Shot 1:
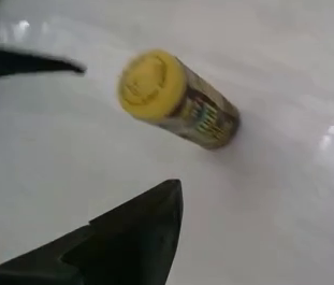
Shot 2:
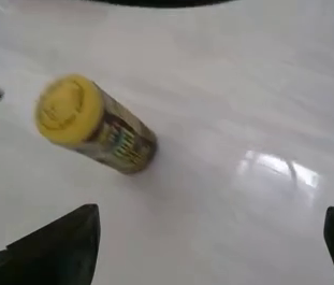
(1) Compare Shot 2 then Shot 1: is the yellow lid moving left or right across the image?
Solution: Right.
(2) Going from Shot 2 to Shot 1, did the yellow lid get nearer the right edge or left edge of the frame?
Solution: Right edge.
